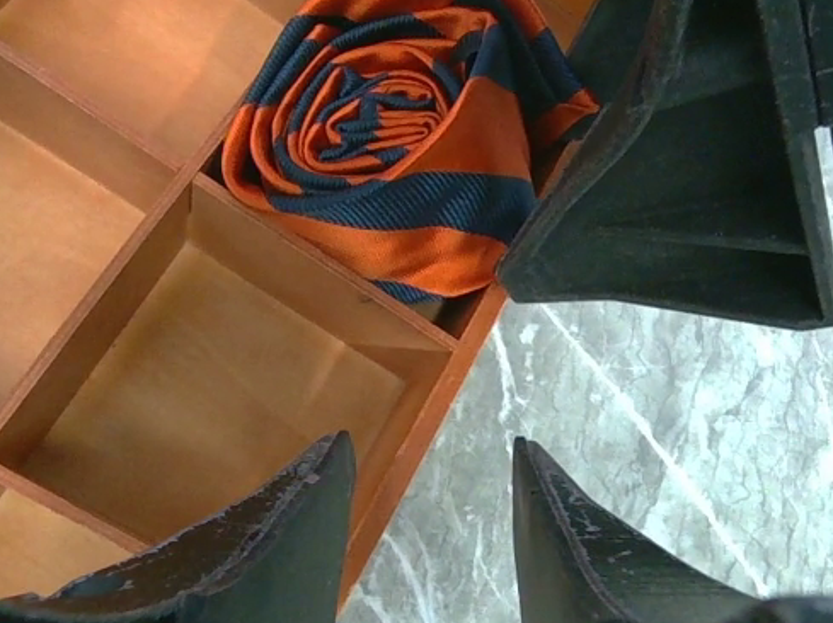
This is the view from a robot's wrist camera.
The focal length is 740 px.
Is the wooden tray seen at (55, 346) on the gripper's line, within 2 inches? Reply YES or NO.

NO.

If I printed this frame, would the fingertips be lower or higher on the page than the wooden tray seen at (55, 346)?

Lower.

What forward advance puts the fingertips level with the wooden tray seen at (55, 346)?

~28 millimeters.

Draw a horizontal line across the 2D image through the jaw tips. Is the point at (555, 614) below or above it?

Below.

